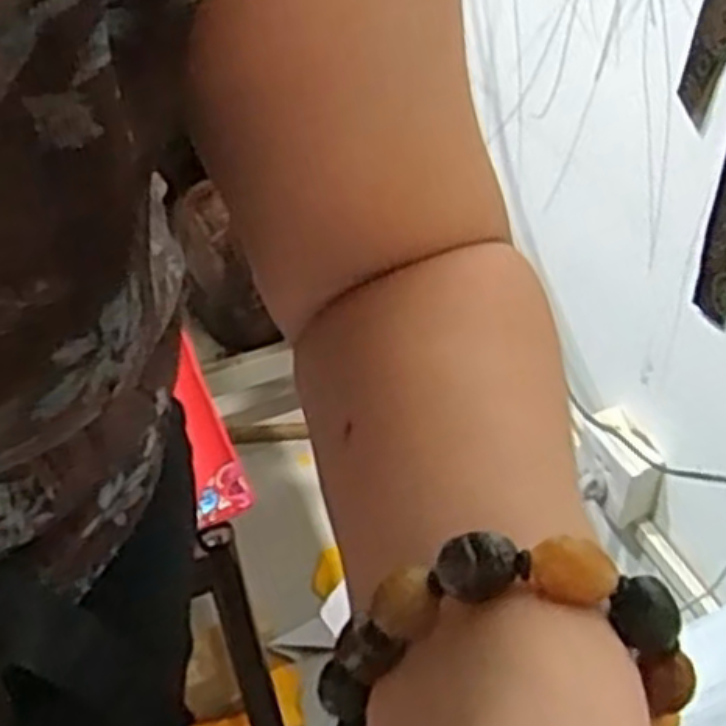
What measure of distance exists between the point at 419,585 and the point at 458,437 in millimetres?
58

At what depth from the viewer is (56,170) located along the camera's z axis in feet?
0.701

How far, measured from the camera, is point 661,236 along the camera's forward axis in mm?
853

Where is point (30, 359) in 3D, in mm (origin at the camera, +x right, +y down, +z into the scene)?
(-78, -2, 241)

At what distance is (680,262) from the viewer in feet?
2.775

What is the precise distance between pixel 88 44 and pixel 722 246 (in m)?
0.702

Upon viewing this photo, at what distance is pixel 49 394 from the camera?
0.255 metres

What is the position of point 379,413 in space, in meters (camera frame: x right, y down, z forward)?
(0.005, 0.013, 0.270)

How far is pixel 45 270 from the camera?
22.8cm

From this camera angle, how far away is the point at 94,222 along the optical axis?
0.752 ft

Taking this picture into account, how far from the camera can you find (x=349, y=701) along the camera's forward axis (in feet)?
0.706

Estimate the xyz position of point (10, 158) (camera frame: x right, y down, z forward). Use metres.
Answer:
(-0.073, -0.043, 0.208)

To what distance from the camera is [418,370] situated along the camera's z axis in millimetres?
274

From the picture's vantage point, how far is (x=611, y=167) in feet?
2.868

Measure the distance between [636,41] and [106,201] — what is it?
0.689 metres
